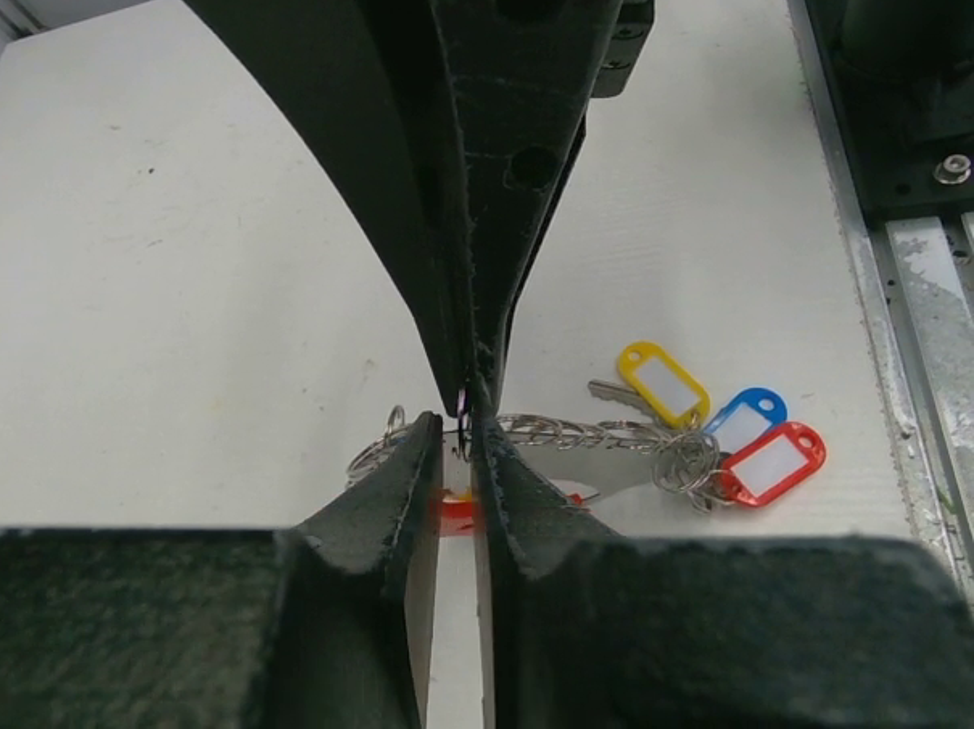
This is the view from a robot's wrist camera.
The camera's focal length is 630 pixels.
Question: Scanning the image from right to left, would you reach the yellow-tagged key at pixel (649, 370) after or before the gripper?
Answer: Before

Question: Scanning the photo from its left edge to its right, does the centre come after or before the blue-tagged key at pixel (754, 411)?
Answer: Before

